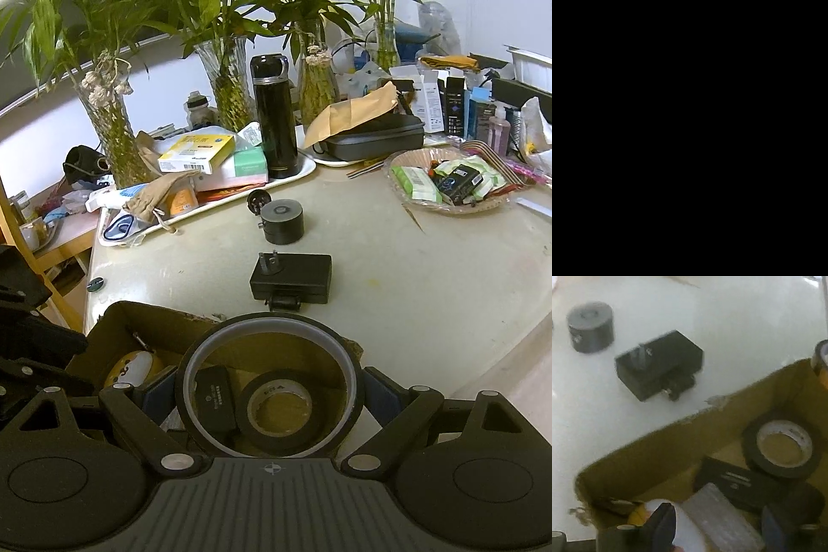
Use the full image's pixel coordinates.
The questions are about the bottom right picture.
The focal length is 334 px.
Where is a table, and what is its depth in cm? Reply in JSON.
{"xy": [745, 307], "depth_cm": 47.3}
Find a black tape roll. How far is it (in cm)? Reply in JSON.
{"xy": [783, 446], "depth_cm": 31.3}
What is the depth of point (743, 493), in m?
0.27
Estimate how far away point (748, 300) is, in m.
0.49
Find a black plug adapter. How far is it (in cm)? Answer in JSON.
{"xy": [658, 363], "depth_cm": 33.9}
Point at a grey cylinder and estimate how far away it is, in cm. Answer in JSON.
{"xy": [590, 325], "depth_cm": 35.3}
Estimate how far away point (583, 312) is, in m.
0.36
